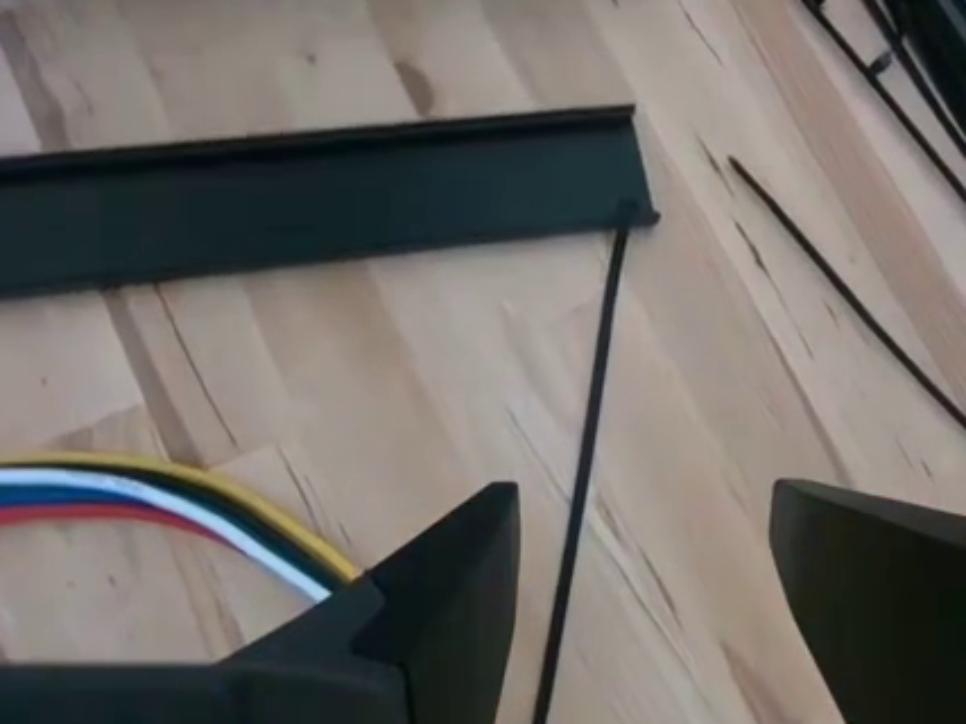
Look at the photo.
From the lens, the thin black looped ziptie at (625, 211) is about 29.3 cm away.
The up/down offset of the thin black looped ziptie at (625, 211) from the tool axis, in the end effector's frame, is 1.7 cm up.
